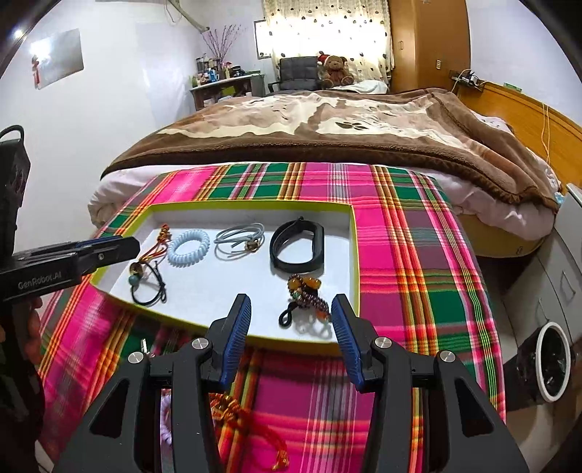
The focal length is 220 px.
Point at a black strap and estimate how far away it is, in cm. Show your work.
Pixel: (287, 230)
Opposite edges: (270, 245), (323, 245)
Apparent size = 323 − 270 = 53 px
Actual size ≈ 5.2 cm
Depth = focal length × actual size / apparent size = 220 × 5.2 / 53 = 21.6 cm
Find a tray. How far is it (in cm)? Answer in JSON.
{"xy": [203, 291], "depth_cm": 20.2}
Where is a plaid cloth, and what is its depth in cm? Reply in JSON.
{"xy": [423, 291], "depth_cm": 17.9}
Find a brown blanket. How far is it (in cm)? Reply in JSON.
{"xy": [425, 127], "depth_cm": 80.2}
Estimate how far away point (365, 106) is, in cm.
105.6
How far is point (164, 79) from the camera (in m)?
1.429
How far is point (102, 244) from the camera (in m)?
0.125
